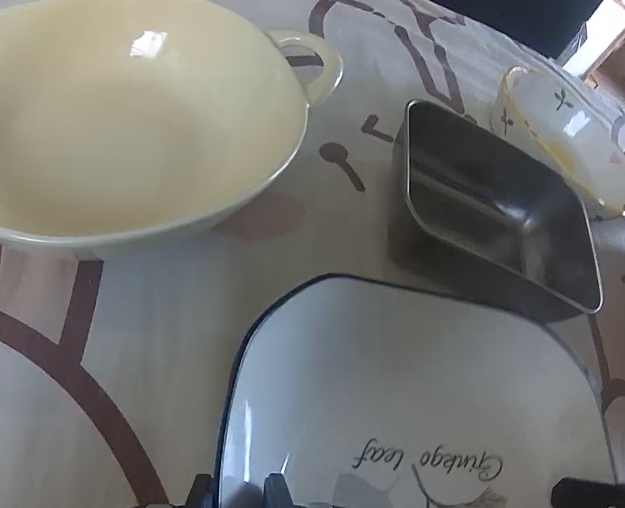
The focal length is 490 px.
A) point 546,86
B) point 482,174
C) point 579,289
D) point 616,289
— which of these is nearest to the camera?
point 579,289

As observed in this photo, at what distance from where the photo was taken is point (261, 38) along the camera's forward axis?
0.244 m

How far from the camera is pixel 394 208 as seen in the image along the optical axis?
25.0 centimetres

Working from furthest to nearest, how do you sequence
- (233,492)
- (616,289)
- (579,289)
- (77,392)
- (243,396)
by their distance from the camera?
(616,289)
(579,289)
(77,392)
(243,396)
(233,492)

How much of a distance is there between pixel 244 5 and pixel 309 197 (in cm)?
19.9

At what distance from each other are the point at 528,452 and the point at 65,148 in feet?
0.899

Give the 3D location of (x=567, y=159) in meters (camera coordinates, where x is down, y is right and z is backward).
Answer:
(-0.097, 0.232, -0.405)

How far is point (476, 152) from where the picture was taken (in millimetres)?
294

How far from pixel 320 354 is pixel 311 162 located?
0.135 m

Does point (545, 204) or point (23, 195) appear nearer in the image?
point (23, 195)

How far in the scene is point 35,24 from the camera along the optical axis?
21.6cm

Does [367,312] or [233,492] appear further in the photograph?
[367,312]

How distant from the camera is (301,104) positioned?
227 mm

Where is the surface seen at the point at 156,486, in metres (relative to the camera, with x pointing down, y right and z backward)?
(0.087, -0.059, -0.166)

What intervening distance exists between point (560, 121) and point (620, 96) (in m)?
2.550

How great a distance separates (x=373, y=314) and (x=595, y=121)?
354mm

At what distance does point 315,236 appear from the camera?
0.254m

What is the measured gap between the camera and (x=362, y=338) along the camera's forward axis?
0.191 m

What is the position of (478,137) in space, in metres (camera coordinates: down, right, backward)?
(-0.074, 0.102, -0.286)

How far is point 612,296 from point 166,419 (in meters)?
0.338

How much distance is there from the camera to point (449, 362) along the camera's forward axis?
205 mm

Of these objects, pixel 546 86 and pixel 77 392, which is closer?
pixel 77 392

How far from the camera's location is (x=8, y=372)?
0.547 feet
